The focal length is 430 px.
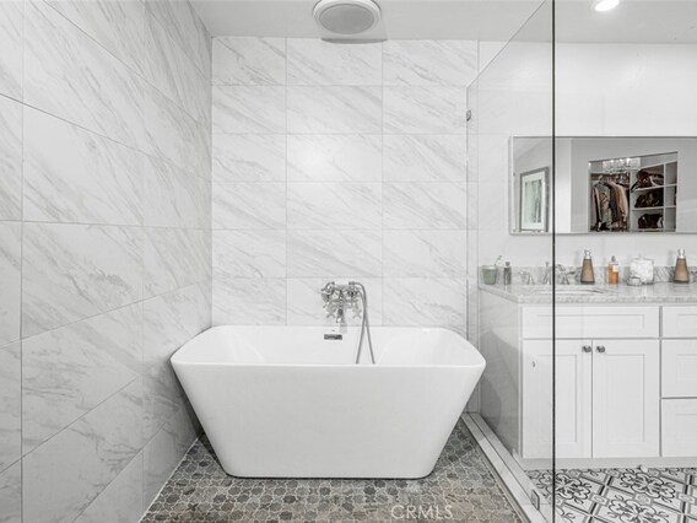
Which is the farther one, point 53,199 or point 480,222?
point 480,222

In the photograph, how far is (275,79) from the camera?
2743 mm

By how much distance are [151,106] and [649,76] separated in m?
2.64

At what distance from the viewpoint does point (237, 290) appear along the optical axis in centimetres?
279

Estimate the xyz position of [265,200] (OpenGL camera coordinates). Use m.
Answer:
(-0.53, 0.39, -2.77)

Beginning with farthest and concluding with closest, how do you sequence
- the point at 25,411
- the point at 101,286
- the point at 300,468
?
1. the point at 300,468
2. the point at 101,286
3. the point at 25,411

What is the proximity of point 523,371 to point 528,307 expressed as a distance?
29 centimetres

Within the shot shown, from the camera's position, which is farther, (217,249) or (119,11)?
(217,249)

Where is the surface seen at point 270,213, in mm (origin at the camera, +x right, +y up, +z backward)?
(-501, 312, -2768)

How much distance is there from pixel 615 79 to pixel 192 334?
282 centimetres

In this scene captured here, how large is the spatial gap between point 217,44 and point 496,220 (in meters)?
2.05

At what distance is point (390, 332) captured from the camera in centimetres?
265

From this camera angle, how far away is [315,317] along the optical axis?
9.14ft

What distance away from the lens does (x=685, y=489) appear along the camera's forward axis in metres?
1.97

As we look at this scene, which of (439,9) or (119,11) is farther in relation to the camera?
(439,9)

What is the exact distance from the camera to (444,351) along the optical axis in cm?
241

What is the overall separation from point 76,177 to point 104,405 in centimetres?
81

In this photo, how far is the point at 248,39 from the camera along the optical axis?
108 inches

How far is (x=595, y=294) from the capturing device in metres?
2.18

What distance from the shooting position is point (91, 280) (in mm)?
1485

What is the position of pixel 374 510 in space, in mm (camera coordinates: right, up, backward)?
(114, -1065, -1838)

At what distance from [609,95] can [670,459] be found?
79.2 inches

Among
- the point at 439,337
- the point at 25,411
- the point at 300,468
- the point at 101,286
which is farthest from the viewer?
the point at 439,337
